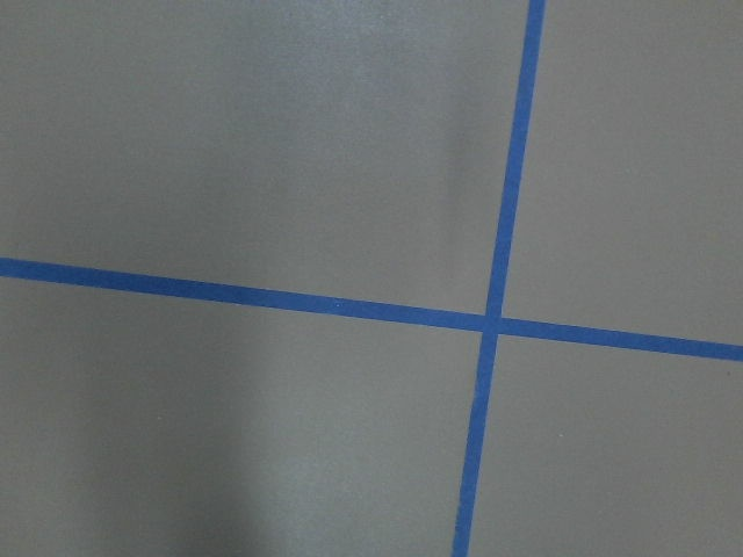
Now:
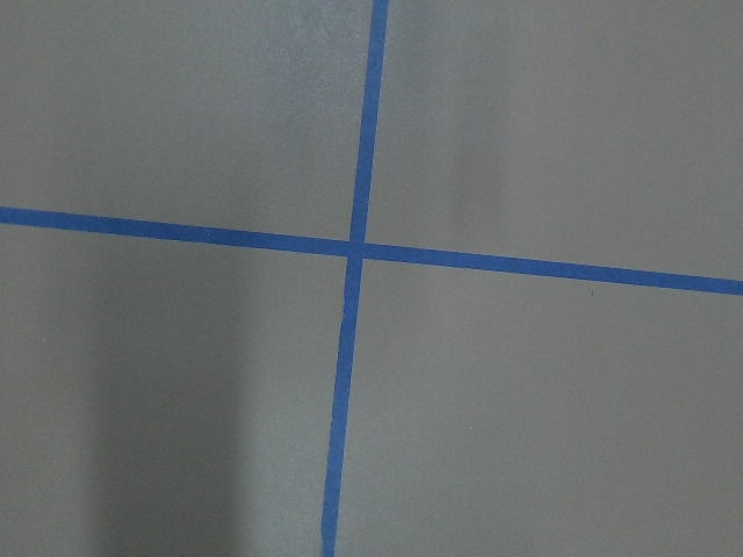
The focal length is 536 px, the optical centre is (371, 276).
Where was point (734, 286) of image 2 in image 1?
out of view
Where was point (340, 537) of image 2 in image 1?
out of view
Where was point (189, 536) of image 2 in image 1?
out of view
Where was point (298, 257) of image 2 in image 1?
[432, 331]
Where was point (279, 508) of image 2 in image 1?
out of view
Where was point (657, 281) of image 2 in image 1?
out of view
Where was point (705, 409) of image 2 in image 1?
out of view
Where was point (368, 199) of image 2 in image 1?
[505, 272]
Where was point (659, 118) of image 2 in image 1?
out of view
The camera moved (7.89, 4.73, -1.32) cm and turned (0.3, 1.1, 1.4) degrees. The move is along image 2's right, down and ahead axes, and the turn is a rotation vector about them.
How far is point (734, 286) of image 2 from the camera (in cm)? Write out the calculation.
In image 1: out of view, so can't triangulate
Estimated depth ≈ 37.3 cm
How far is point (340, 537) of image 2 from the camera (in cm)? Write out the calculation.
In image 1: out of view, so can't triangulate
Estimated depth ≈ 34.5 cm
